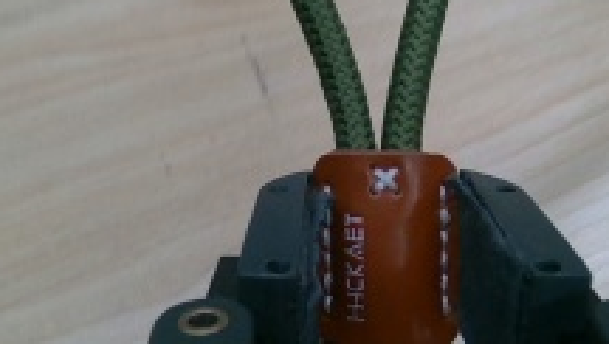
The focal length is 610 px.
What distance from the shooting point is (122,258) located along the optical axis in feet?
0.664

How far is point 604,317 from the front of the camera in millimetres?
70

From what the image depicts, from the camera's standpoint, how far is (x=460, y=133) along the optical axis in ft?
0.707

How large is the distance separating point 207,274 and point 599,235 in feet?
0.419

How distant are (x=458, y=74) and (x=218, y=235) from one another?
0.106 meters

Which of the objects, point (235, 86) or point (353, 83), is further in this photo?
point (235, 86)

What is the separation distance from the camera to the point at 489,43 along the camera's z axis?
0.234 metres

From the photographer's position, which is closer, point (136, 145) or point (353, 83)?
point (353, 83)

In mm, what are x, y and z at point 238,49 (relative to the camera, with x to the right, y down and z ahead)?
(-25, -47, 240)

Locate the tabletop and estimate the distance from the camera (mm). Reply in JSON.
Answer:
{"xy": [49, 88], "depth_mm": 236}

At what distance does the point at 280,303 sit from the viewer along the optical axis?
0.074m

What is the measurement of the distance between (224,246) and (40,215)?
65mm

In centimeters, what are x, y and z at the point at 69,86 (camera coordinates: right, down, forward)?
(-8.9, -3.3, 23.6)

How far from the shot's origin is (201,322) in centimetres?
7.2

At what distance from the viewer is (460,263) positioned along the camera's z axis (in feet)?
0.313

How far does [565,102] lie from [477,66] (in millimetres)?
34

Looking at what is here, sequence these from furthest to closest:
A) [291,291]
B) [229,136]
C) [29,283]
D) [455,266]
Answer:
[229,136]
[29,283]
[455,266]
[291,291]

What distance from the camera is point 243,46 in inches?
9.44
